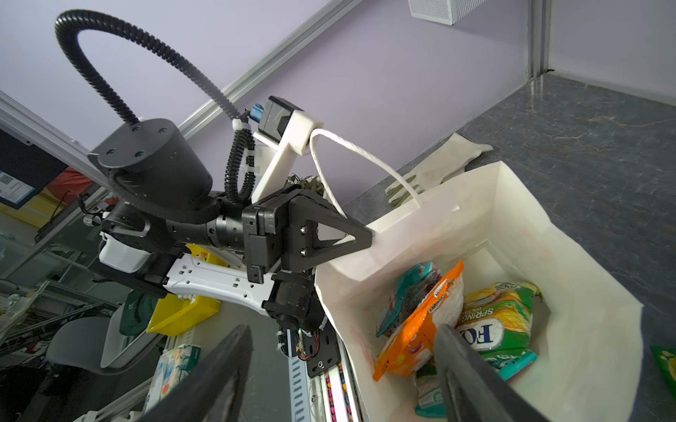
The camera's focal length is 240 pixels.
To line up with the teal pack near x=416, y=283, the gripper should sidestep right.
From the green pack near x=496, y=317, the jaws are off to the left as seen in the photo.
